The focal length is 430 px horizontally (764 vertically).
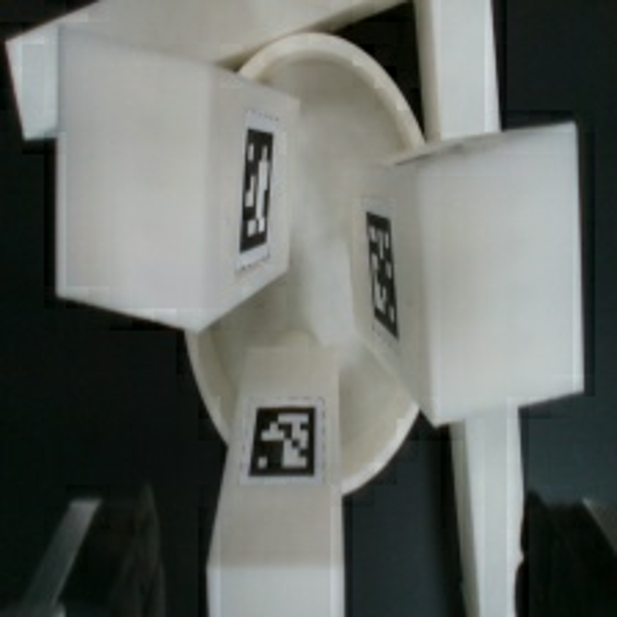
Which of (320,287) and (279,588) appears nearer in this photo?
(279,588)

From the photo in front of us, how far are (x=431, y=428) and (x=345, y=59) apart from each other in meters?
0.101

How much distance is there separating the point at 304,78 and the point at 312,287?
49 mm

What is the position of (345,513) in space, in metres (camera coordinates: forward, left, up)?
(0.209, -0.016, -0.057)

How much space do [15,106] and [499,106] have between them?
21.1 cm

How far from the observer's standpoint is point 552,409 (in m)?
0.196

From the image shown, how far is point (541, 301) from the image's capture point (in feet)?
0.332

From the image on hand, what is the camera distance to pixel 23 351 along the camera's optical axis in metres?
0.208

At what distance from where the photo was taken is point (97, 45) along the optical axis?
10.1 centimetres

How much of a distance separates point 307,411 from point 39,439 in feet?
0.475

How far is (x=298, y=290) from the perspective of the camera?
0.627ft

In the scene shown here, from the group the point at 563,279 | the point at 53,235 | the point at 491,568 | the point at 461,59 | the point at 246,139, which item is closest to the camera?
the point at 563,279

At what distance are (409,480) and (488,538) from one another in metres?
0.041

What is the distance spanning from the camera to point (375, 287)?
0.141m

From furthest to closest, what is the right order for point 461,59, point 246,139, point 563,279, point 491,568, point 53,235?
point 53,235, point 491,568, point 461,59, point 246,139, point 563,279

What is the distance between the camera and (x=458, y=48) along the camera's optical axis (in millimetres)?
152

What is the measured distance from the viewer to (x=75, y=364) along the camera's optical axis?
208 mm

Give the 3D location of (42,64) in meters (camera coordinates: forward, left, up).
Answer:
(0.164, 0.102, 0.051)

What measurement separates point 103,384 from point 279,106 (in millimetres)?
123

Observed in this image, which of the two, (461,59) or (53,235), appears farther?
(53,235)

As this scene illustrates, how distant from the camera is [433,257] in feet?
0.331

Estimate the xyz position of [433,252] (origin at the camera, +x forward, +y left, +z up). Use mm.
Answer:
(101, -28, 7)

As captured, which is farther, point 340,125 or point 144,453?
point 144,453
